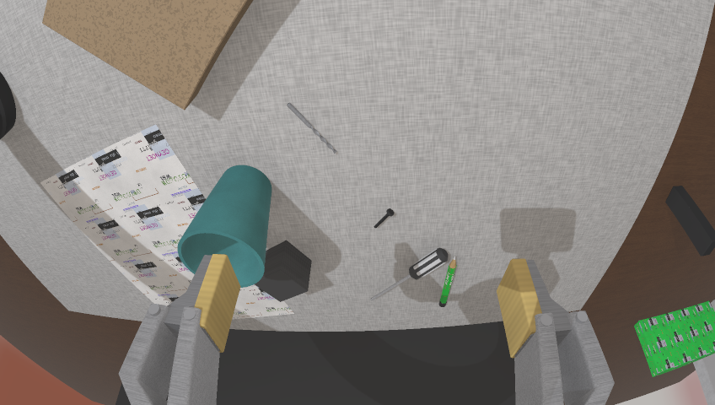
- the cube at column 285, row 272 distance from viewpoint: 34cm.
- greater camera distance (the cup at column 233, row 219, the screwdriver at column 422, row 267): The screwdriver.
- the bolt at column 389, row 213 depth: 32cm.
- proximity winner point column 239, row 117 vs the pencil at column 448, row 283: Point column 239, row 117.
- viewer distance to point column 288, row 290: 35cm.
